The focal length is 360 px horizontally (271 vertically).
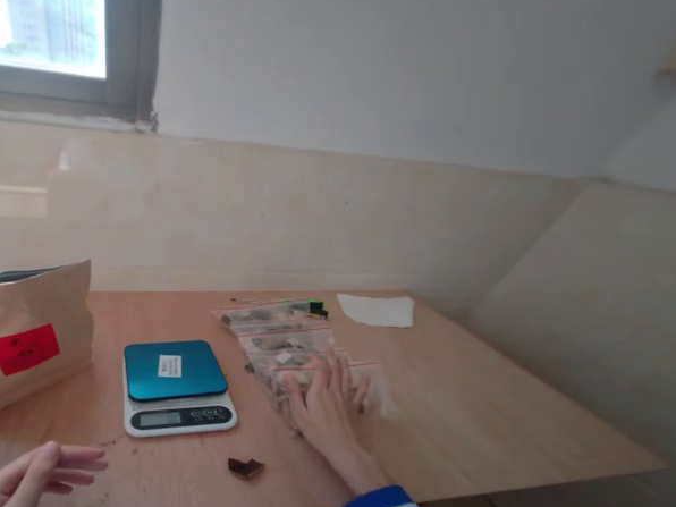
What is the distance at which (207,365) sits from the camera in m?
0.449

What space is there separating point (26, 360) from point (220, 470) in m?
0.264

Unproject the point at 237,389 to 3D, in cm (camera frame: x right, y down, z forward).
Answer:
(-12.5, 24.7, 45.8)

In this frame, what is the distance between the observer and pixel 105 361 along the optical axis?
42.0 centimetres

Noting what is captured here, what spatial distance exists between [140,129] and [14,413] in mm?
543

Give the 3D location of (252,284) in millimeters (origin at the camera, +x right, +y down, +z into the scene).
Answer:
(-162, 80, 711)

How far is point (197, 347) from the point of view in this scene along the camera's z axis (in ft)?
1.586

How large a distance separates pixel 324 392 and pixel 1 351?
1.171 ft

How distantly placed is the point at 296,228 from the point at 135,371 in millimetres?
451

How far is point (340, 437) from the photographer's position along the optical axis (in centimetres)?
36.3

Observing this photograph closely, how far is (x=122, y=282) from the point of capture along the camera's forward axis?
565 mm

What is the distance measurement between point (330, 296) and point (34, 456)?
2.213ft

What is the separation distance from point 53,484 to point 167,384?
188 millimetres

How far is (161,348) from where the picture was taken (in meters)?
0.457

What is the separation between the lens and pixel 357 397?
42.6cm

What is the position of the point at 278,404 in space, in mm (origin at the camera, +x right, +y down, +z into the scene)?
(-68, 257, 442)

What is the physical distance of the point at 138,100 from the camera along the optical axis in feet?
1.658

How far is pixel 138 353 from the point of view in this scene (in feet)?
1.413
